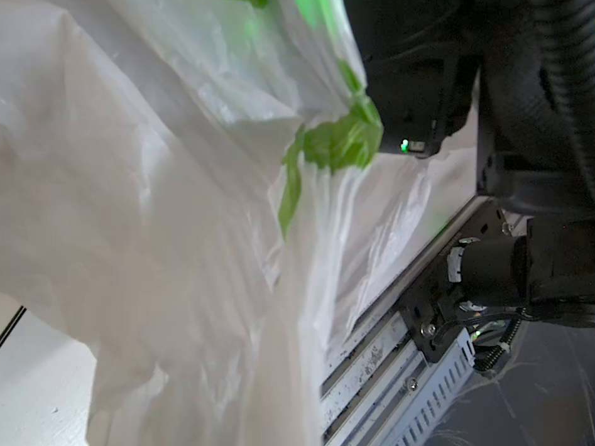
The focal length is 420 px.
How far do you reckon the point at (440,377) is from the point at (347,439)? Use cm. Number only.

12.7

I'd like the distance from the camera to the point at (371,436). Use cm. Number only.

36.7

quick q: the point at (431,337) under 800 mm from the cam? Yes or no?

Yes.

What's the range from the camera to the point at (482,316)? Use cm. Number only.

44.8

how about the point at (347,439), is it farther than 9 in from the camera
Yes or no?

Yes.

